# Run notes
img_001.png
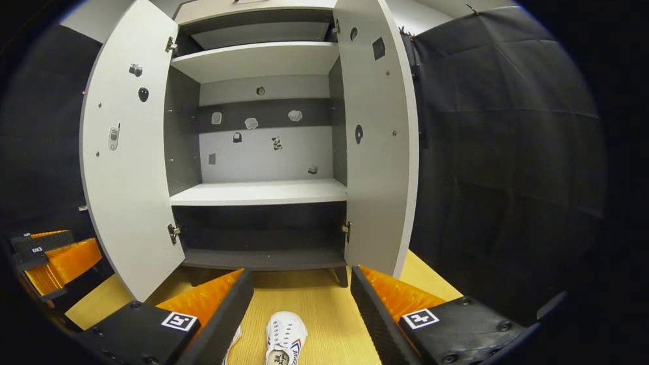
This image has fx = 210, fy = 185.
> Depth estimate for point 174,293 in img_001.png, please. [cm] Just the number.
42.3
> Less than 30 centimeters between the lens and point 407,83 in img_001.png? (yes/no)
yes
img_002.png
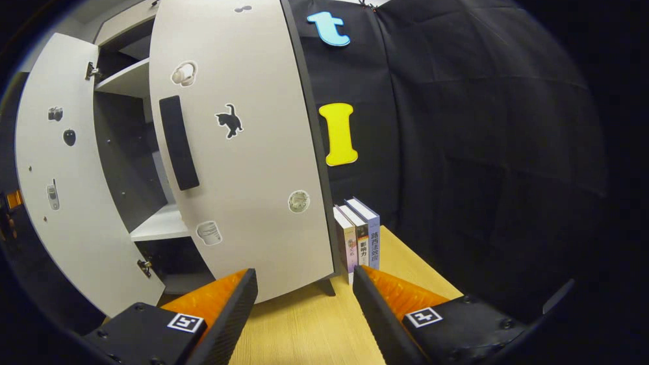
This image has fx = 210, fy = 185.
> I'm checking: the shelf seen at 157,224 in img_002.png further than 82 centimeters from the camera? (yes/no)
no
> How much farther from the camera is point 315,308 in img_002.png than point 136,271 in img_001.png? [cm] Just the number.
23.4
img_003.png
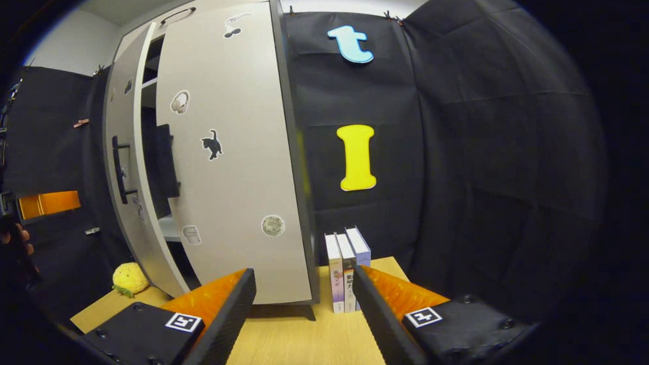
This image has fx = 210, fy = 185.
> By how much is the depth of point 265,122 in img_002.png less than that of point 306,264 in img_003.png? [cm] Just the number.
8.9
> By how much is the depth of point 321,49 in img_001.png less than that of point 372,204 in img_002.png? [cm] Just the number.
57.7
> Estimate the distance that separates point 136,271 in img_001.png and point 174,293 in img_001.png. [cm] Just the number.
27.3
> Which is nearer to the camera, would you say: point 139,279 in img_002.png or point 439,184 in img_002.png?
point 139,279 in img_002.png
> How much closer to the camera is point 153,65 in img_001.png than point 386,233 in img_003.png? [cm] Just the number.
65.5
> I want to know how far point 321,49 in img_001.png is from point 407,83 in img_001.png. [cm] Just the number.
38.4
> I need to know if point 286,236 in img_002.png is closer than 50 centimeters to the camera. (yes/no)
yes
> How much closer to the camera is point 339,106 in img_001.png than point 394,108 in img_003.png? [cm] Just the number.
25.8
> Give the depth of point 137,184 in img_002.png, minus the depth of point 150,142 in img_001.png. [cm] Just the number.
8.4
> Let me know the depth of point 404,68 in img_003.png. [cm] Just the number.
83.3
